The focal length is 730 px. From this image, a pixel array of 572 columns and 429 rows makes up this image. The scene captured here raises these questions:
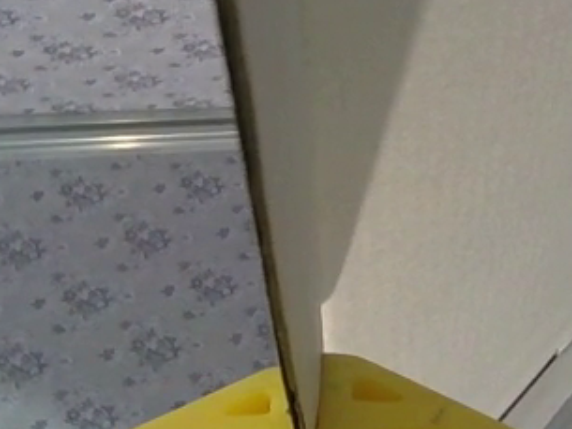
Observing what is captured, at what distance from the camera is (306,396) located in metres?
0.081

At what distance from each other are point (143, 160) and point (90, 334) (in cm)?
19.9

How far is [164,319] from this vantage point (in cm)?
77.9

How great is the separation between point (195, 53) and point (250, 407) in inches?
26.23

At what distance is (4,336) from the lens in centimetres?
74.0

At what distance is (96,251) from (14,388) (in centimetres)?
15.2

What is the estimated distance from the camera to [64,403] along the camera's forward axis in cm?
73.2

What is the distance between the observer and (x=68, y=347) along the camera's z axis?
0.749m

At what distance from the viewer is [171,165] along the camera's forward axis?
838 mm

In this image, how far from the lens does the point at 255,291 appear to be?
2.652 ft

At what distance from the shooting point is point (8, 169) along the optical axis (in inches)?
31.36

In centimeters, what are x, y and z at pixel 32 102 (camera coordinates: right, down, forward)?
(-26.4, -11.8, 76.0)

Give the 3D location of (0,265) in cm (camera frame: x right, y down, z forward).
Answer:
(-29.0, 5.0, 76.2)

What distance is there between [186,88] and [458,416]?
73.3 cm

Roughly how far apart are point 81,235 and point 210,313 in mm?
160

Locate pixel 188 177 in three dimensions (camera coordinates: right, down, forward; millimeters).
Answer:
(-111, -44, 836)

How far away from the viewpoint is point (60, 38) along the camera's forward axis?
2.165 ft

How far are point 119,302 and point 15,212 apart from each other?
14.6 centimetres
